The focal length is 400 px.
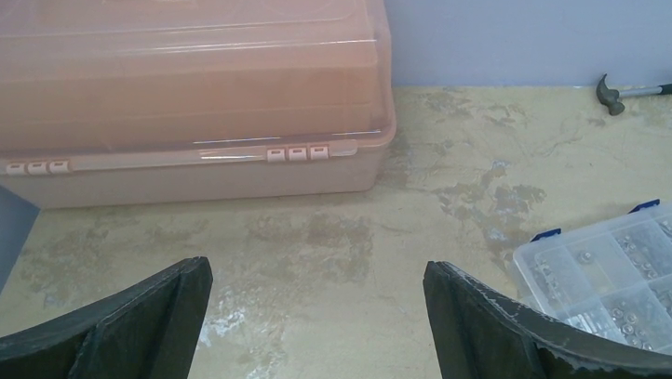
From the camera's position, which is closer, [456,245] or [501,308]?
[501,308]

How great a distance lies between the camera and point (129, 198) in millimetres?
445

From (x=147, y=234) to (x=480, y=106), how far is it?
1.497ft

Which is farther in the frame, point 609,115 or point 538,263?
point 609,115

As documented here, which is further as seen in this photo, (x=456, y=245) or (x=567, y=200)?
(x=567, y=200)

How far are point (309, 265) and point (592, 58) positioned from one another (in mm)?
470

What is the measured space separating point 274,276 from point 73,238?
9.37 inches

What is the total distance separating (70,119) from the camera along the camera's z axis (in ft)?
1.132

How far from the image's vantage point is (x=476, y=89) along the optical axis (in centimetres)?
57.0

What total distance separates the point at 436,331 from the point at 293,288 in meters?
0.298

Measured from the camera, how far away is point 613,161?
494mm

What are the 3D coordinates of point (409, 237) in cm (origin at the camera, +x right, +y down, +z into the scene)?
(8.2, 5.3, 44.2)

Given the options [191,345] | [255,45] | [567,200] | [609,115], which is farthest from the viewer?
[609,115]

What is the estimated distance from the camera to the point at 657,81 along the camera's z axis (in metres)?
0.567

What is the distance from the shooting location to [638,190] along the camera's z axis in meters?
0.469

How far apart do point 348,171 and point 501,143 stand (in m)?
0.224

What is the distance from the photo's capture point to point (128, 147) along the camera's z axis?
373mm

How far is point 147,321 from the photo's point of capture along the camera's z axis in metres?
0.097

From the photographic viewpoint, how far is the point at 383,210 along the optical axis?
1.517 feet

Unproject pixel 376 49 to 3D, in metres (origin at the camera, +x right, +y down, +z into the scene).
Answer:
(0.031, -0.108, 0.313)

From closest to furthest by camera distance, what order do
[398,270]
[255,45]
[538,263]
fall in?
[255,45], [538,263], [398,270]

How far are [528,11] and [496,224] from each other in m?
0.264

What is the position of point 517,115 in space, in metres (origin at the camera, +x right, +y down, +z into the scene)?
(0.244, -0.099, 0.540)
